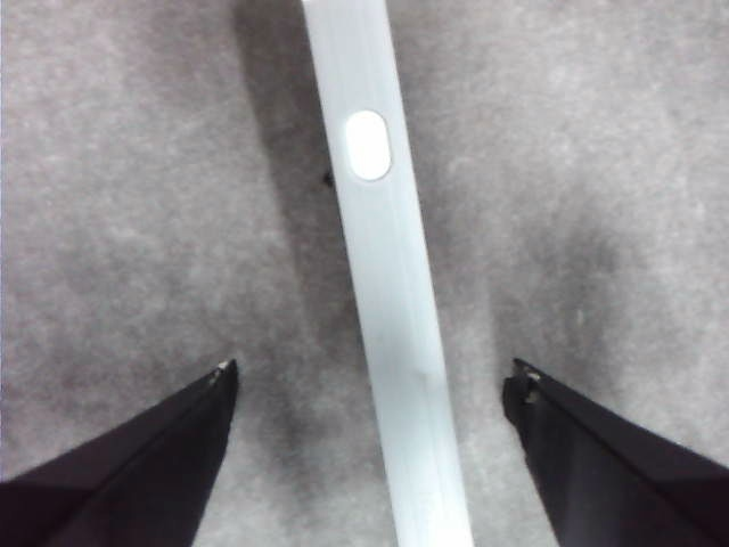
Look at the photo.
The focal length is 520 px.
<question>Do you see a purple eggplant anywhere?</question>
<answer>no</answer>
